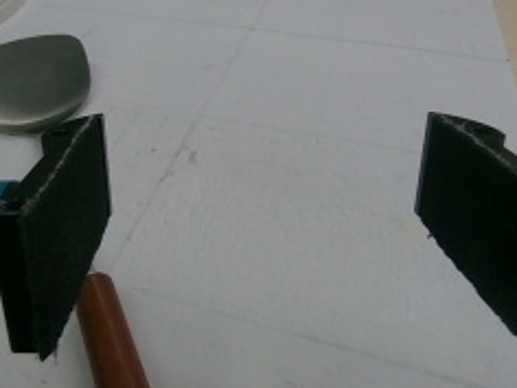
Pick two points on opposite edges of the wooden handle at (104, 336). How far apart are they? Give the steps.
Actual size ≈ 1.6 cm
Opposite edges: (86, 343), (127, 329)
Size in the image = √((127 − 86)² + (343 − 329)²) = 43 px
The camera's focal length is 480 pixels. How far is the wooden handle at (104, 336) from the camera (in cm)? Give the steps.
Depth = focal length × actual size / size in the image = 480 × 1.6 / 43 = 17.9 cm
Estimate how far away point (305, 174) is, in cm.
26.3
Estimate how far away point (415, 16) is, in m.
0.409
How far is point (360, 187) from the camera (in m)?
0.254
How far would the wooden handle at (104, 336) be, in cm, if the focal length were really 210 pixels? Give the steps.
Depth = focal length × actual size / size in the image = 210 × 1.6 / 43 = 7.8 cm
